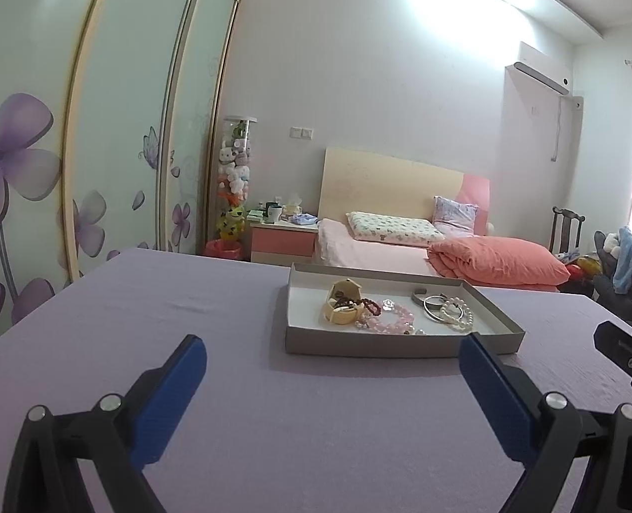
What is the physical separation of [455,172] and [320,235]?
50.82 inches

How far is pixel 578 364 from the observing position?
1.046 feet

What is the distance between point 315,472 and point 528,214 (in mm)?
3228

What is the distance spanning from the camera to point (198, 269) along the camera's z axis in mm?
518

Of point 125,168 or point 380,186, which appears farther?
point 380,186

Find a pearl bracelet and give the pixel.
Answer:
(457, 317)

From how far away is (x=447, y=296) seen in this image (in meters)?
0.528

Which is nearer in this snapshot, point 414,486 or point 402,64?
point 414,486

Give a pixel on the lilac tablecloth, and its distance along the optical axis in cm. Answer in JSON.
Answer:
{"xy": [134, 317], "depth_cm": 34.3}

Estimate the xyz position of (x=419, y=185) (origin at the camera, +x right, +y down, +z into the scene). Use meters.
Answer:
(0.829, -0.574, 2.331)

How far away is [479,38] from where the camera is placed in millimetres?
2000

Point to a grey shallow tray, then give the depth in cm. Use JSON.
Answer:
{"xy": [399, 342], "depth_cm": 33.1}

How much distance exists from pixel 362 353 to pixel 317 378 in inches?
2.56

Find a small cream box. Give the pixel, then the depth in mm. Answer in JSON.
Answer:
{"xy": [344, 307], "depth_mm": 403}

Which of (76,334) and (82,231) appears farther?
(82,231)

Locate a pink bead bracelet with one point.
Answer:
[392,318]

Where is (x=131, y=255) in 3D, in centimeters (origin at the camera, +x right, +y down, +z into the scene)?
(-36.3, -0.1, 52.9)

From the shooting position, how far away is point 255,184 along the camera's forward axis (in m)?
2.324

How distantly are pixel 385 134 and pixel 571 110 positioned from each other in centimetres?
234.3

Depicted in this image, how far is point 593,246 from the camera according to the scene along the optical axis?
2040mm

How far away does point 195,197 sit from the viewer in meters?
2.031

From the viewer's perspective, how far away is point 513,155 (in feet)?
7.754
